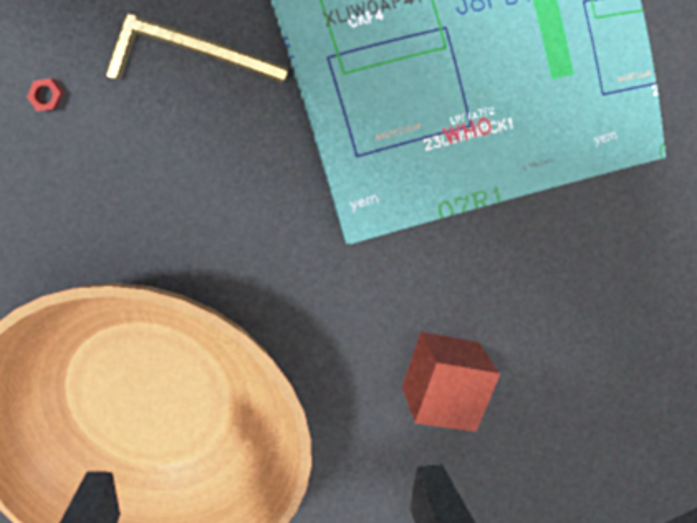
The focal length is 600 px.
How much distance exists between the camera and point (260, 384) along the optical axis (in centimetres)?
19.2

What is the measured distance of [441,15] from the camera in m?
0.17

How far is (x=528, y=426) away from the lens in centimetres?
23.3

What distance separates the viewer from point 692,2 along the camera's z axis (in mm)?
184

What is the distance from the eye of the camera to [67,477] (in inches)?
7.73

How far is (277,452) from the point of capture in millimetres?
194

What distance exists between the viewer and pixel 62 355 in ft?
0.62

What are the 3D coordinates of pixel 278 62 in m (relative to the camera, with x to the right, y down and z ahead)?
(-0.020, -0.061, 0.176)

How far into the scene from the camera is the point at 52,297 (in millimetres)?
149

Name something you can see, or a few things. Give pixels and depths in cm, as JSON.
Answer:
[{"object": "hex key", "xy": [187, 43], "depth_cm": 16.6}, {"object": "nut", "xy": [37, 98], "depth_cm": 16.5}, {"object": "book", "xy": [461, 57], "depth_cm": 17.2}, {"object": "block", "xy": [449, 381], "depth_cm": 19.3}, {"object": "bowl", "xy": [138, 421], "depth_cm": 20.5}]
